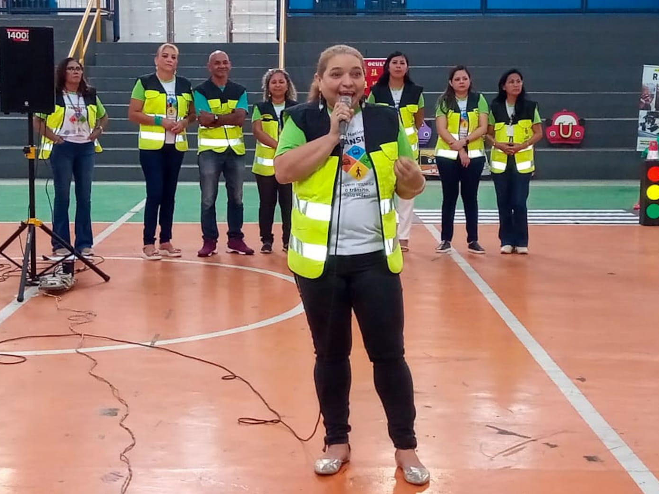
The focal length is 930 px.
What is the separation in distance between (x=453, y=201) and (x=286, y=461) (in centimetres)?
564

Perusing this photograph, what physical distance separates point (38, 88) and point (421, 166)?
9.24 m

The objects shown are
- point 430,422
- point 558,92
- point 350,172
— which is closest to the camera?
point 350,172

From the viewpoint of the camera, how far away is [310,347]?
584cm

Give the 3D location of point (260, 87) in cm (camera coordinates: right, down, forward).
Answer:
(-134, -311, 1804)

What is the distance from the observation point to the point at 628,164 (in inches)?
638

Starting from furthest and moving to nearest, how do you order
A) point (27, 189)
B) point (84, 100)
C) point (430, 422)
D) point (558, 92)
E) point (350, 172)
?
point (558, 92)
point (27, 189)
point (84, 100)
point (430, 422)
point (350, 172)

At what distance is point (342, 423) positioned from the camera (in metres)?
3.98

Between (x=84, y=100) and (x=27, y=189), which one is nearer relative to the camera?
(x=84, y=100)

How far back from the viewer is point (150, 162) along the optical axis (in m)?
8.69

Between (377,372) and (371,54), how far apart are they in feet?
50.1

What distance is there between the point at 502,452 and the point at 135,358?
244cm

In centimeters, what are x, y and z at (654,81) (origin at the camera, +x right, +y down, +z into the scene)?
(505, -258, 1441)

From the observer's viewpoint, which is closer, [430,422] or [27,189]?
[430,422]

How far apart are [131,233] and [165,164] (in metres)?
1.85

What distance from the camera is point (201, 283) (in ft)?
25.7

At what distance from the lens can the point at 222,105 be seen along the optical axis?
897cm

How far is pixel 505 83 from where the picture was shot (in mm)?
9118

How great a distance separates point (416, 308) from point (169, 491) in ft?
11.4

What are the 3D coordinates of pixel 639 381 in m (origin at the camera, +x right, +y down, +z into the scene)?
(1.73, 0.75, 5.16)

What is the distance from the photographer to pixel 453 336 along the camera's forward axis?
6.11m

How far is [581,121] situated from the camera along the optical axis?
16.8 meters

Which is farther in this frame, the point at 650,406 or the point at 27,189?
the point at 27,189
